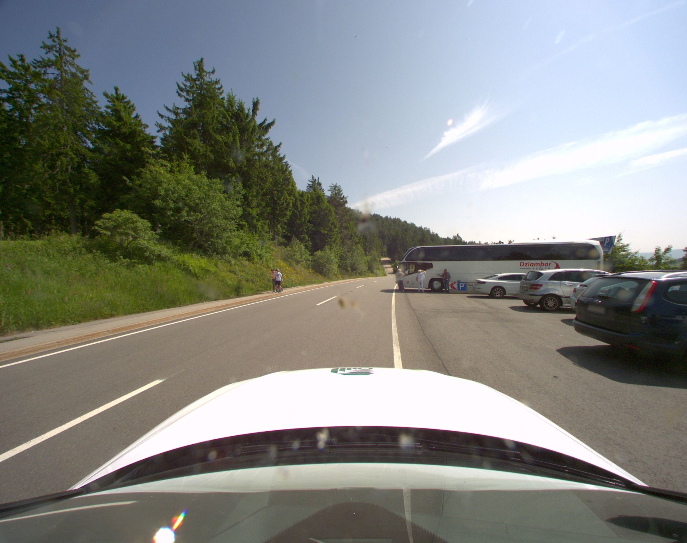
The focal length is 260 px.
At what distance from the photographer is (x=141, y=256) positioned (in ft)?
40.9

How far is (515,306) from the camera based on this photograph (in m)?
10.9

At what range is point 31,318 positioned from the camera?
7.12m

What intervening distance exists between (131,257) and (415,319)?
1365 cm

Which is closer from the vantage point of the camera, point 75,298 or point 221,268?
point 75,298

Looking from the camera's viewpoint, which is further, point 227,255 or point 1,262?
point 227,255

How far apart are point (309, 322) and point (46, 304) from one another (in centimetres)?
773

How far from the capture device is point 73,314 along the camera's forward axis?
801cm

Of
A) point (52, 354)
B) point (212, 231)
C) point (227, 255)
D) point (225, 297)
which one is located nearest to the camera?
point (52, 354)

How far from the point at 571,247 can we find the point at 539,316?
11839 millimetres

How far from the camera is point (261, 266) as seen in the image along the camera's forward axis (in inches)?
914

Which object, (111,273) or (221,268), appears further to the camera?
(221,268)

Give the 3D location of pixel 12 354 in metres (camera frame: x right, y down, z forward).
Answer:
(-6.37, 1.59, 4.88)

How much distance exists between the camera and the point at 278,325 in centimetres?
728

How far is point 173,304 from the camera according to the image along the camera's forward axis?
11.4 meters

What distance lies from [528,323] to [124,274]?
1514cm

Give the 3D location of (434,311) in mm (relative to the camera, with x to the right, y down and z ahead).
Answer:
(3182, 1540, 9545)

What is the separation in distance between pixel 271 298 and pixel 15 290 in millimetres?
8997

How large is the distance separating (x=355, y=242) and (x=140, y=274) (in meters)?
59.0

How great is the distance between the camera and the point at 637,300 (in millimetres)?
3941

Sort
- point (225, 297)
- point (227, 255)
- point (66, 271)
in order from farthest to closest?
point (227, 255), point (225, 297), point (66, 271)

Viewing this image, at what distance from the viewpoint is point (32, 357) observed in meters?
4.98

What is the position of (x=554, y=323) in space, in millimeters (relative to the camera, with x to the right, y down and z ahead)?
(5915, 1506, 7361)
